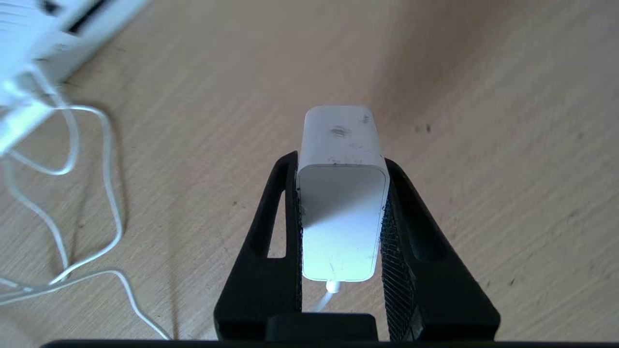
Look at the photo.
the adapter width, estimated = 29 mm
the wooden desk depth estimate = 186 mm
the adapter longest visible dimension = 71 mm
